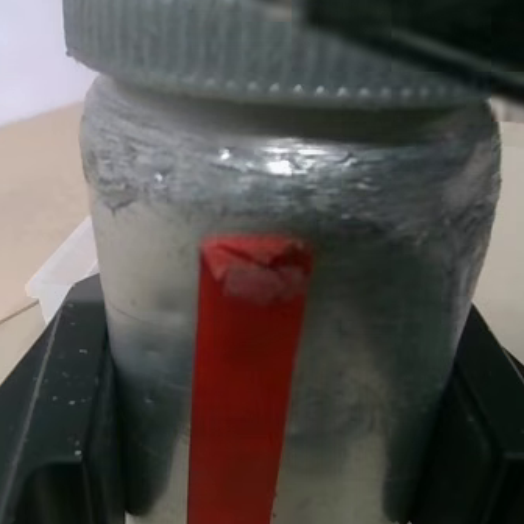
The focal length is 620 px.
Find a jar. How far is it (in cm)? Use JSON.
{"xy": [286, 342], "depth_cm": 5.7}
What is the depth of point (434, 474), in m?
0.07
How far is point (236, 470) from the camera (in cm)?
6.3
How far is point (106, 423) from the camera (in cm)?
6.6
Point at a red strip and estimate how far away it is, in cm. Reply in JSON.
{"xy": [239, 418], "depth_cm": 6.0}
